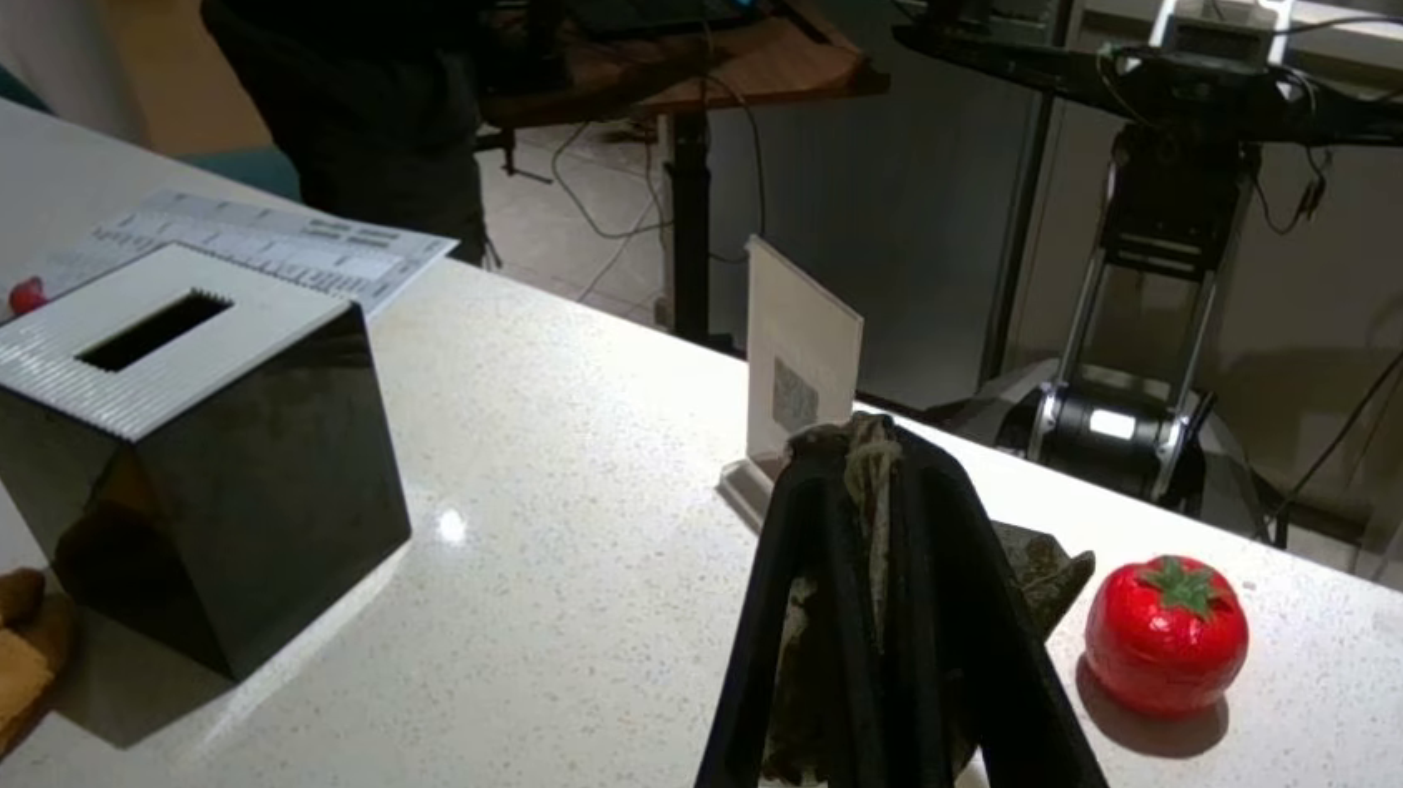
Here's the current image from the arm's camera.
Can you tell whether the black tissue box at 178,461 is broader than 0.3 m? (yes/no) -> no
Which is at a greater distance from the camera, the black tissue box at 178,461 or the dark olive tea bag at 863,492? -> the black tissue box
Along the viewing direction, how far away is the QR sign stand at 798,374? -> 0.595 m
Estimate the distance that separates the black tissue box at 178,461 and the QR sign stand at 798,374. -> 0.307 m
